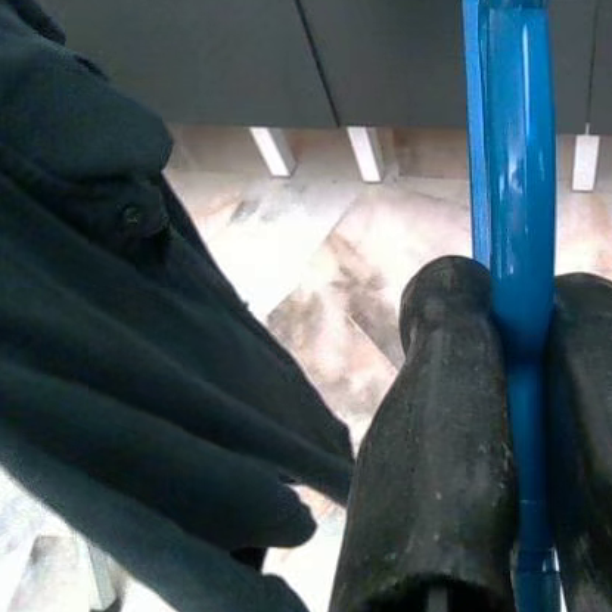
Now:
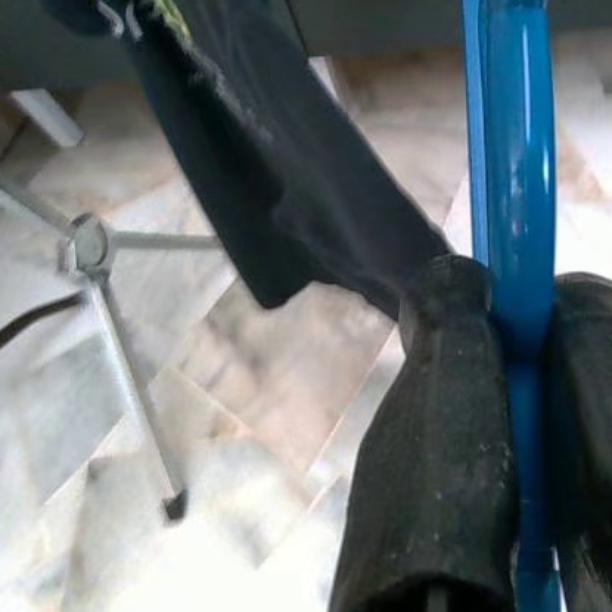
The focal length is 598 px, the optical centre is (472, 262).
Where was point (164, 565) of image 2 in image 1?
out of view
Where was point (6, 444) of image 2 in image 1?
out of view
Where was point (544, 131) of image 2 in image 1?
on the gripper
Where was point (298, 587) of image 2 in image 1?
out of view
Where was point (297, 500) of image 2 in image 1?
out of view
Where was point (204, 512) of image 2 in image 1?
out of view
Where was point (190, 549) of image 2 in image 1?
out of view
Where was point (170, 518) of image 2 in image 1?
out of view
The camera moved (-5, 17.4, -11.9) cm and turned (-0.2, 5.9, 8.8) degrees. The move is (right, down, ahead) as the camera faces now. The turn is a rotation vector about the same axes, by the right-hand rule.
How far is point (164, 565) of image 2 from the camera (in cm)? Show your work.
Same point in image 1: out of view, so can't triangulate
Depth ≈ 77.3 cm
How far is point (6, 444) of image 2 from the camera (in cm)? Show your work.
Same point in image 1: out of view, so can't triangulate
Depth ≈ 88.5 cm
